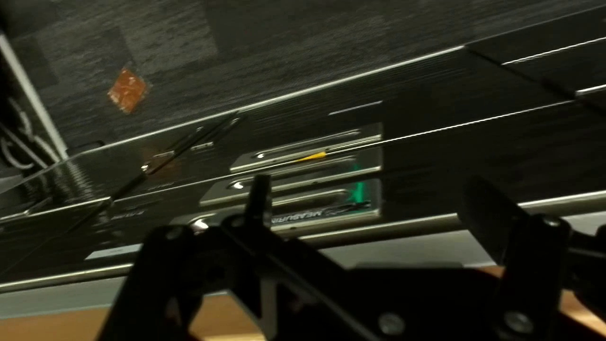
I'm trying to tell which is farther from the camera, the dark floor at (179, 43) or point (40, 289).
the dark floor at (179, 43)

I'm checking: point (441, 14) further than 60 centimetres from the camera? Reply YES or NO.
YES

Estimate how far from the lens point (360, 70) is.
108.4 centimetres

